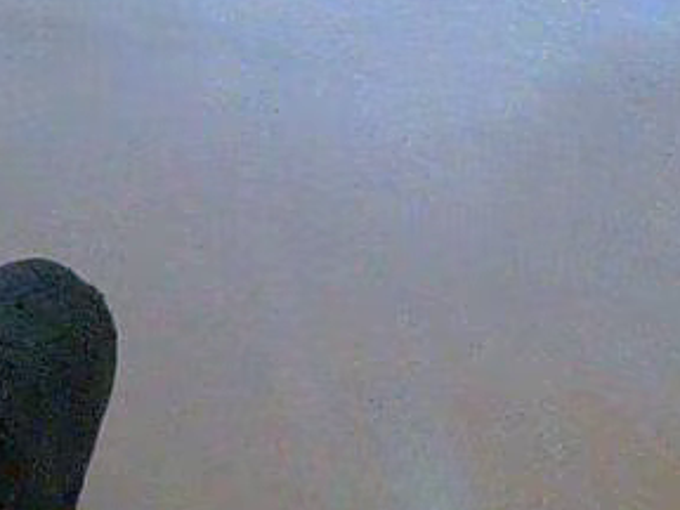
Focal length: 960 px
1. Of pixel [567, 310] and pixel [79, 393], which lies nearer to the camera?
pixel [79, 393]
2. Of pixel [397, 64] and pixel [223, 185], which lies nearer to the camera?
pixel [397, 64]
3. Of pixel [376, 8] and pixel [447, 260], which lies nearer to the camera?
pixel [376, 8]
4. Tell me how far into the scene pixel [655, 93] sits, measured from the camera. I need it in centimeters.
22.5
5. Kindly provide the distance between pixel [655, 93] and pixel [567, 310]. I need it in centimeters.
7.9
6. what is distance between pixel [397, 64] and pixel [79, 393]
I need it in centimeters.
17.8
